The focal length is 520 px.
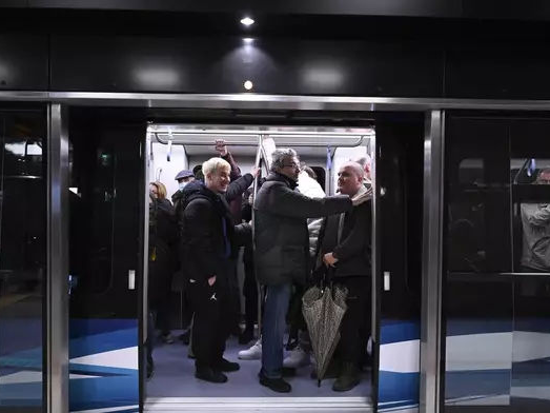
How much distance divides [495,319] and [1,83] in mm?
3274

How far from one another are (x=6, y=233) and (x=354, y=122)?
7.54 feet

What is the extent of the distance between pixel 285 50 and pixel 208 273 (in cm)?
175

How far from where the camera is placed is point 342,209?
377 cm

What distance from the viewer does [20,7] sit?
8.56 ft

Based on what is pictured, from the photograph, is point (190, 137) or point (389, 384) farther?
point (190, 137)

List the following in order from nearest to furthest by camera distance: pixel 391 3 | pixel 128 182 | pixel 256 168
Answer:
pixel 391 3 → pixel 128 182 → pixel 256 168

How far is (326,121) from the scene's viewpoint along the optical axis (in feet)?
11.7

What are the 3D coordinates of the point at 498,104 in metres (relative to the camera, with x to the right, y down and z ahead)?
(1.29, -0.58, 3.03)

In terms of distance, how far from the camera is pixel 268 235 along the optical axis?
12.7 ft

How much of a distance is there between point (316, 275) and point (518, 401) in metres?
1.62

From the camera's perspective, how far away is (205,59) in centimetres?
290

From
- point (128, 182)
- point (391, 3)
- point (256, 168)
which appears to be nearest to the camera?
point (391, 3)

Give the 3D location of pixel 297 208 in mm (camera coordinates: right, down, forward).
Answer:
(160, 11, 3785)

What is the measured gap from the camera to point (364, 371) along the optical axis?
416cm

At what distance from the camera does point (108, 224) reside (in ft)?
10.9

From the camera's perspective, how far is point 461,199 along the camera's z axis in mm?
3208

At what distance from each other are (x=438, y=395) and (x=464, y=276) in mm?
723

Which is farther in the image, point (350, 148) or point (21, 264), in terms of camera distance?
point (350, 148)

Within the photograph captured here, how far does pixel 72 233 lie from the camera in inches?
128

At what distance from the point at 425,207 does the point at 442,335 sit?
763 millimetres

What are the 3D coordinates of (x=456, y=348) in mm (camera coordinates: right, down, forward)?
(1133, 882, 3275)
